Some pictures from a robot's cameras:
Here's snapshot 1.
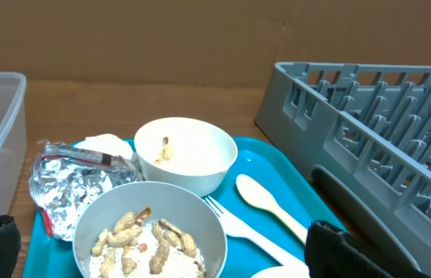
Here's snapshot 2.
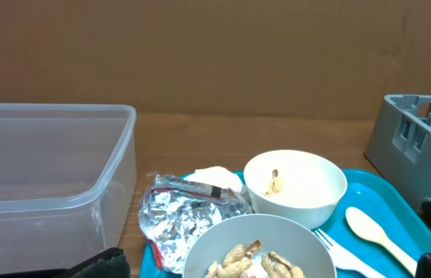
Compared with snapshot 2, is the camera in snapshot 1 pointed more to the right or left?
right
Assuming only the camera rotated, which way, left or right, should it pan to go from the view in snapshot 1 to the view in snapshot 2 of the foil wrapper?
left
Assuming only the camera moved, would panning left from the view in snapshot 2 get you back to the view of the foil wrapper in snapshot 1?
no
